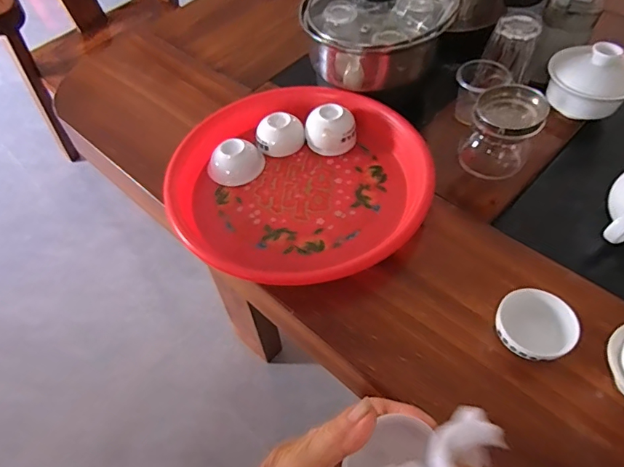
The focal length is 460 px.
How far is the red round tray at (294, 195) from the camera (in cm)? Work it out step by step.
Edges: (162, 186), (435, 185)
Real size ≈ 27.1 cm
Size in the image = √((435 − 162)² + (186 − 185)²) = 273 px
Depth = focal length × real size / size in the image = 460 × 27.1 / 273 = 45.7 cm
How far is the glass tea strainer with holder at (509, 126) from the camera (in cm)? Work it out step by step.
Edges: (525, 85), (478, 178)
Real size ≈ 10.0 cm
Size in the image = √((525 − 478)² + (178 − 85)²) = 104 px
Depth = focal length × real size / size in the image = 460 × 10.0 / 104 = 44.2 cm
